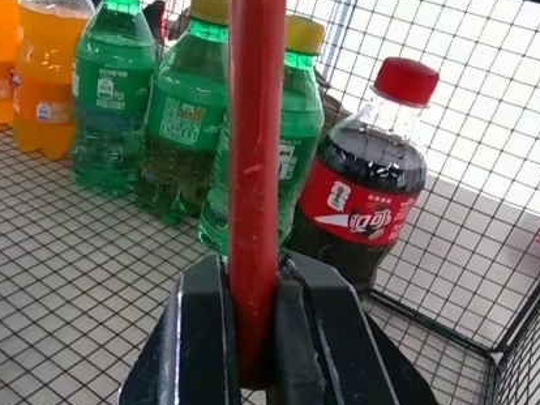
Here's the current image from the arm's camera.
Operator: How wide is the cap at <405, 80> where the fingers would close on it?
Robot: 0.029 m
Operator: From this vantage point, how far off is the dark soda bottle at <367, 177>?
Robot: 0.273 m
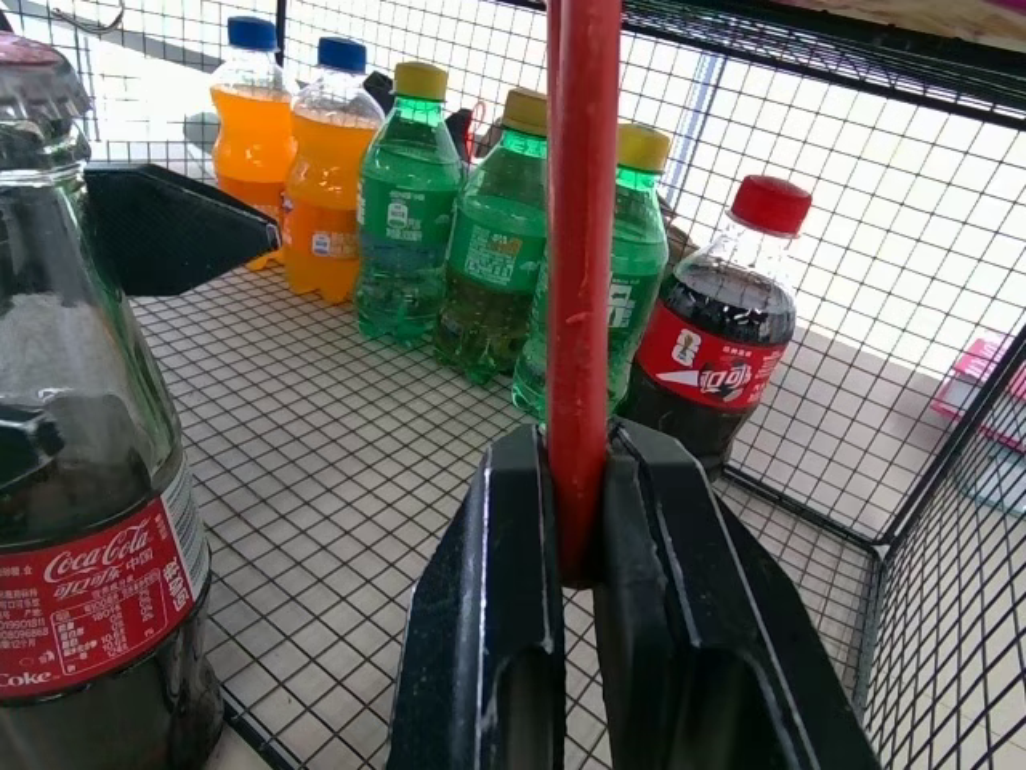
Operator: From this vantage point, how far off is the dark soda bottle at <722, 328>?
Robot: 0.269 m
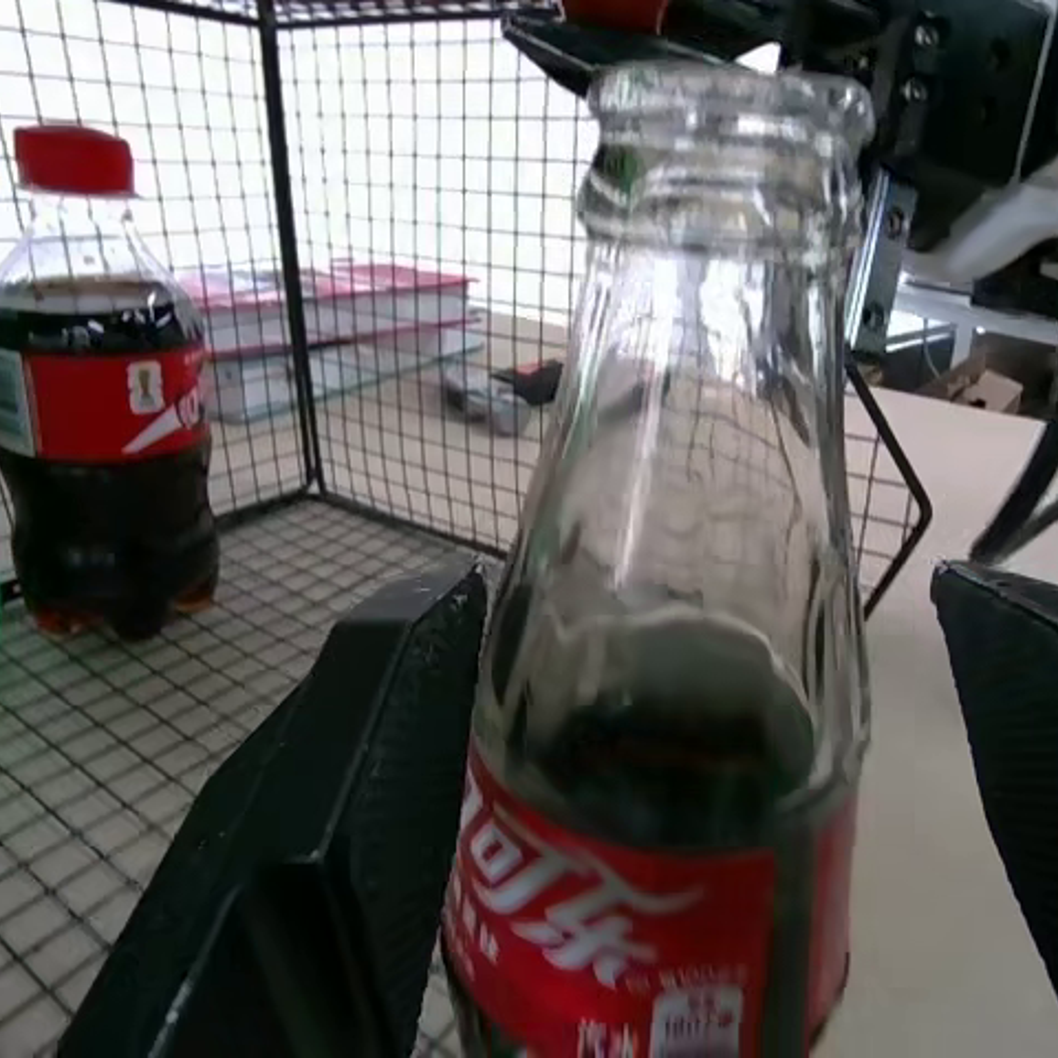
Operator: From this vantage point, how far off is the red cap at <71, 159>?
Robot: 0.242 m
